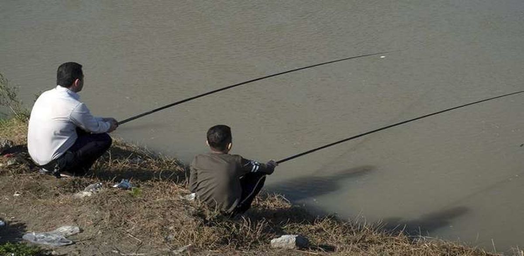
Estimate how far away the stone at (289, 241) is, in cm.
847.7
